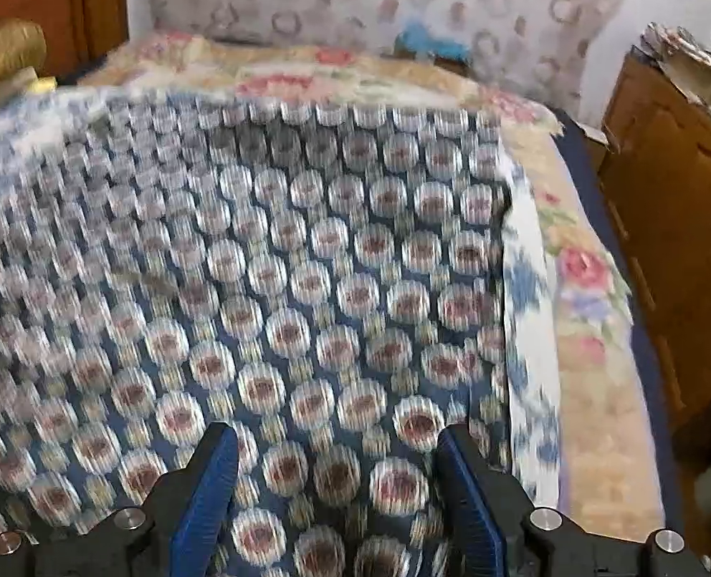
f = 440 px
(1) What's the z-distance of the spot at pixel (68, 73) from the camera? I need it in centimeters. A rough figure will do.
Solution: 102 cm
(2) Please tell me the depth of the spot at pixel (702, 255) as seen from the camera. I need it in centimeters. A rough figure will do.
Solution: 98 cm
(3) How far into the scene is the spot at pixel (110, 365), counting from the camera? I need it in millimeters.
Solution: 160 mm
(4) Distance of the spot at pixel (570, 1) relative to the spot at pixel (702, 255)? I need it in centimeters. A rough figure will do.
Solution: 121 cm
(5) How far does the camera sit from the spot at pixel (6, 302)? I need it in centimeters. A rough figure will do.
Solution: 17 cm
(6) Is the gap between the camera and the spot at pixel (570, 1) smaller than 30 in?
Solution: No
